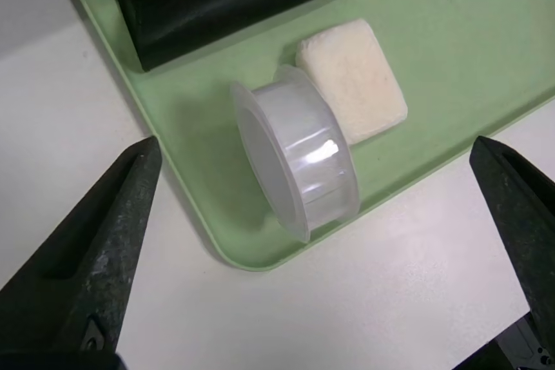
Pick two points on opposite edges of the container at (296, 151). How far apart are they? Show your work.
True size ≈ 8.6 cm
Opposite edges: (269, 84), (327, 223)
Size in pixels = sqrt((327 - 269)^2 + (223 - 84)^2) = 151 px
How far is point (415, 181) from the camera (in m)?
0.324
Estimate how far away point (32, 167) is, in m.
0.283
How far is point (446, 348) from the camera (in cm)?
32.6
